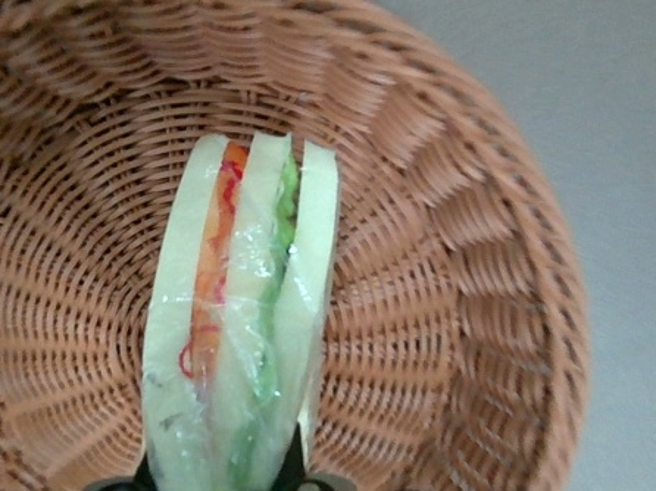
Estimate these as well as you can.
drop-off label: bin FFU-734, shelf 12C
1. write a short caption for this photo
wrapped sandwich over a wicker basket
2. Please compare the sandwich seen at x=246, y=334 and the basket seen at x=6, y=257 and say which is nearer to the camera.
sandwich
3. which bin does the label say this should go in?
the label says it should go in bin FFU-734.
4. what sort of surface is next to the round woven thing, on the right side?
a plain grey surface
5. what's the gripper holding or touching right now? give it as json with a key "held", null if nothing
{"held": "wrapped sandwich"}
